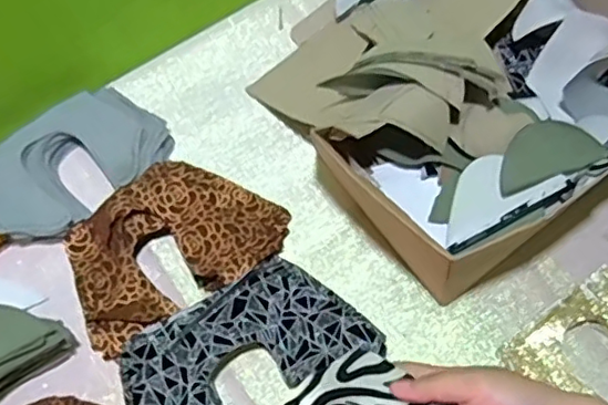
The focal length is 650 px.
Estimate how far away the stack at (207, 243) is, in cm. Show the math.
Edges: (89, 340), (288, 211)
Real span: about 20.8 cm
Apparent span = sqrt((288 - 89)^2 + (340 - 211)^2) = 237 px
Depth = focal length * real span / apparent span = 650 * 20.8 / 237 = 57.0 cm
